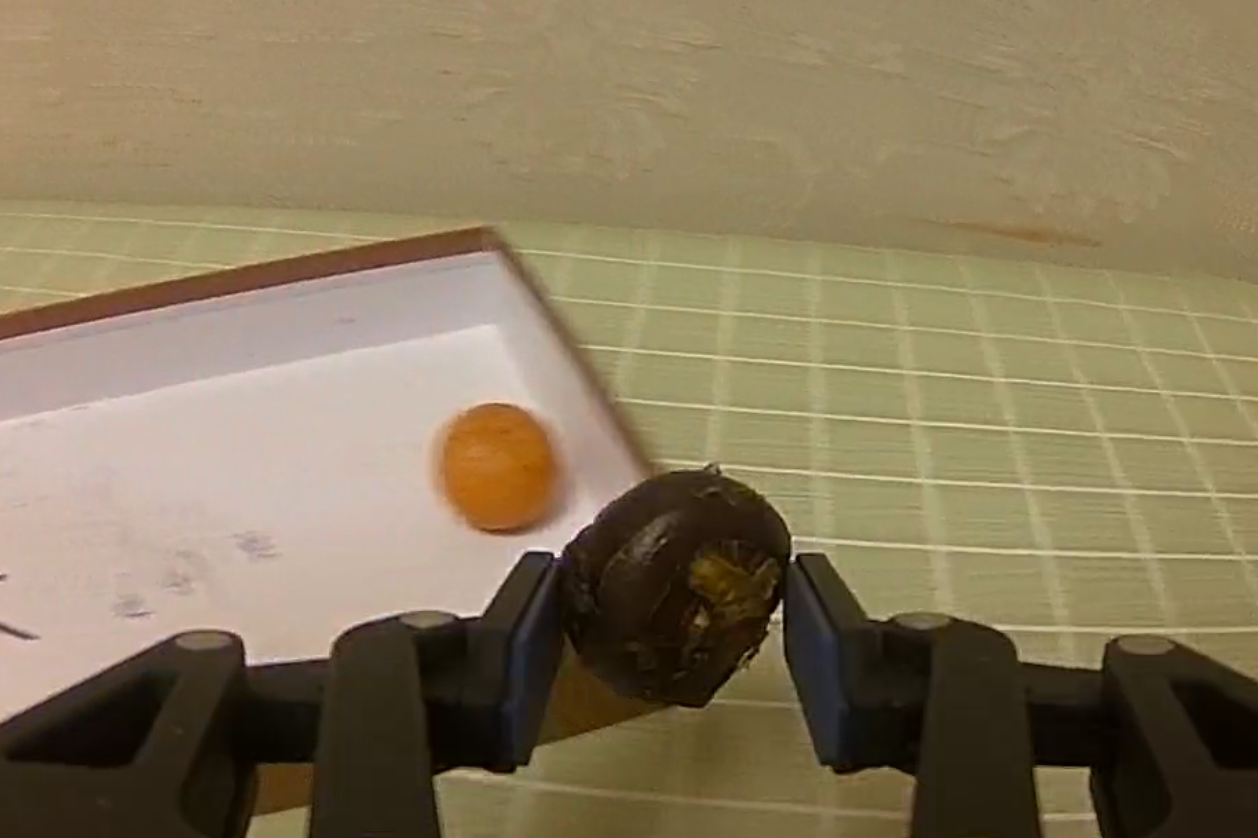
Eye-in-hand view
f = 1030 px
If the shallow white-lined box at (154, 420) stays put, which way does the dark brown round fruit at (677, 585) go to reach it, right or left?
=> left
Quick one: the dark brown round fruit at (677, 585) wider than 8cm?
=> nope
